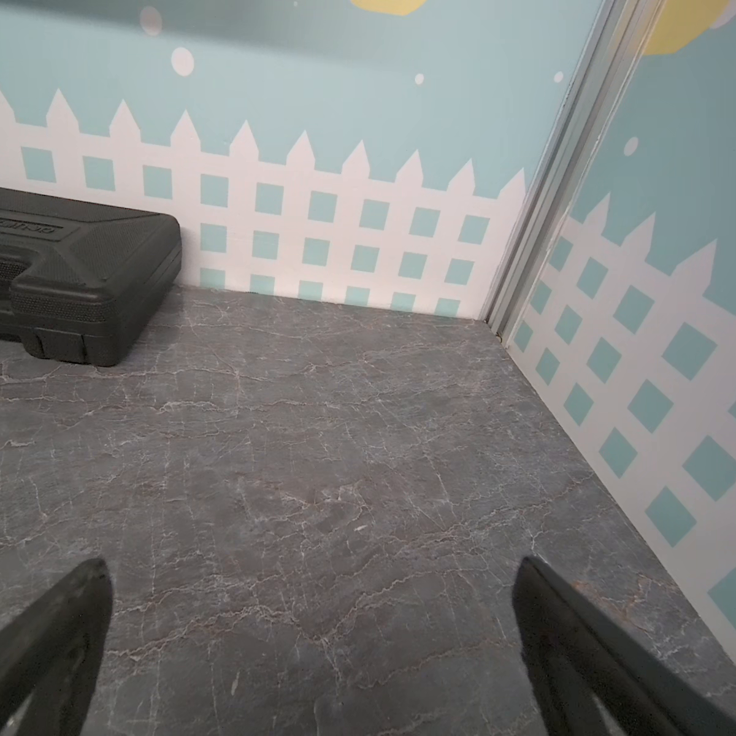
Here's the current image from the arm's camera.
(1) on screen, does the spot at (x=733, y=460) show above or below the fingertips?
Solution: above
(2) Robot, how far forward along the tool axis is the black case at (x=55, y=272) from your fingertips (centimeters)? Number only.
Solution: 24
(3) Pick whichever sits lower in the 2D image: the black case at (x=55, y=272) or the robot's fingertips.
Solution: the robot's fingertips
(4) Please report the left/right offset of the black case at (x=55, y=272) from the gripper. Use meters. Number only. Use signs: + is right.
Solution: -0.19
